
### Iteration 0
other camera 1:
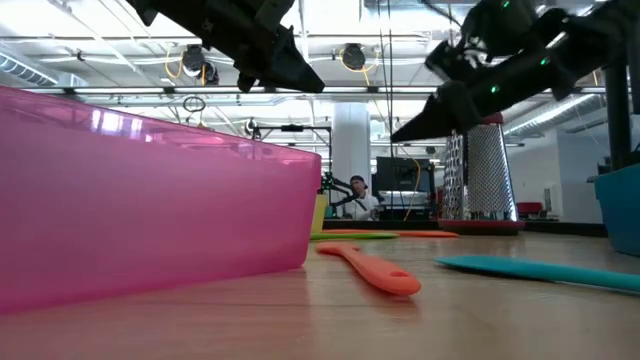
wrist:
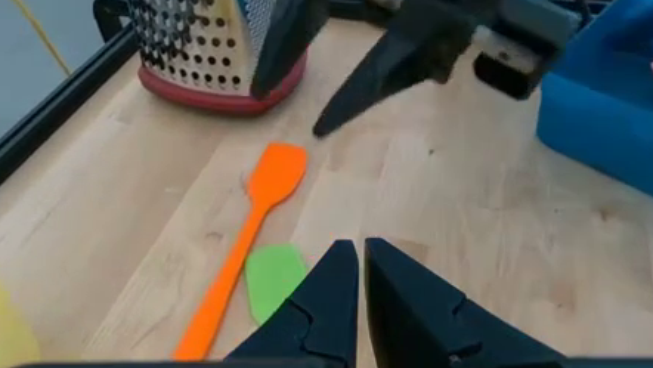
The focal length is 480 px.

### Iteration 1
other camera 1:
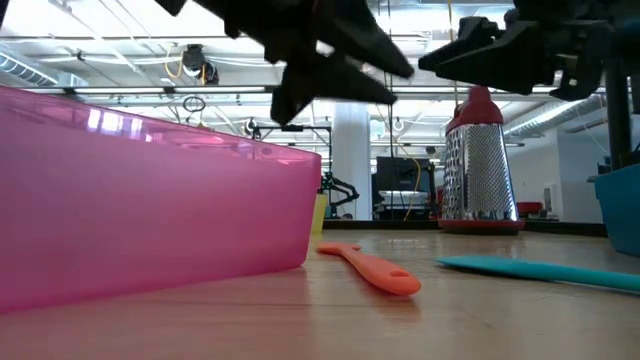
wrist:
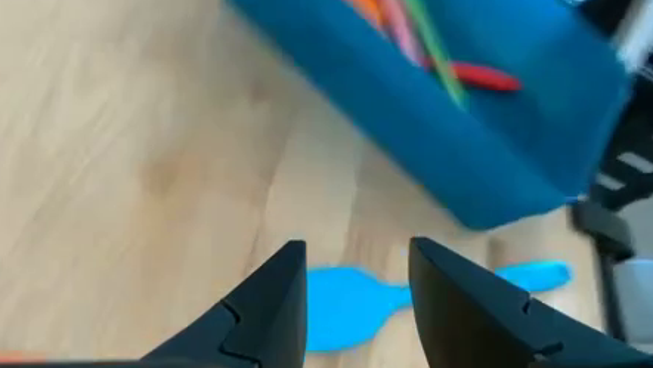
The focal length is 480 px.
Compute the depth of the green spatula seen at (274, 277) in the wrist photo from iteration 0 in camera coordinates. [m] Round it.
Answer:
It's about 0.32m away.
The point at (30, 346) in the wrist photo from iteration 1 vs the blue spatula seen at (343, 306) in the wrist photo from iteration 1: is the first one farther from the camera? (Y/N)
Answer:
N
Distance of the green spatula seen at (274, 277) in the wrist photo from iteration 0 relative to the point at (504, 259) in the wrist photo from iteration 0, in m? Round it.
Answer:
Close to 0.15m.
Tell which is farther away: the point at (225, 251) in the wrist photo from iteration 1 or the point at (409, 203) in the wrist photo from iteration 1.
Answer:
The point at (409, 203) in the wrist photo from iteration 1 sits farther back.
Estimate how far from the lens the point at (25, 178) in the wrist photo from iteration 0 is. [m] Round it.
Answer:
Depth: 0.39m.
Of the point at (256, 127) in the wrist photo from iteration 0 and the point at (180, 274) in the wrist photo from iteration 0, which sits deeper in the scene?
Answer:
Farther: the point at (256, 127) in the wrist photo from iteration 0
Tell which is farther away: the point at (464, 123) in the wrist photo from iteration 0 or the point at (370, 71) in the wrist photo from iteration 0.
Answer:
the point at (464, 123) in the wrist photo from iteration 0
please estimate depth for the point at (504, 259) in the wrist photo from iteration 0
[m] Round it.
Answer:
The camera is 0.32m from the point at (504, 259) in the wrist photo from iteration 0.
